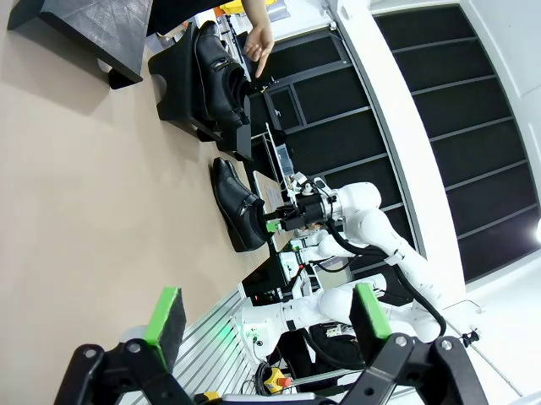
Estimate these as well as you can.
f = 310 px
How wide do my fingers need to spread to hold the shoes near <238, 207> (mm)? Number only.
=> 111
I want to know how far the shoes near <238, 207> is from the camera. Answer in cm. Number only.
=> 79.5
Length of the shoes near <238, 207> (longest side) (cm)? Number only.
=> 25.9
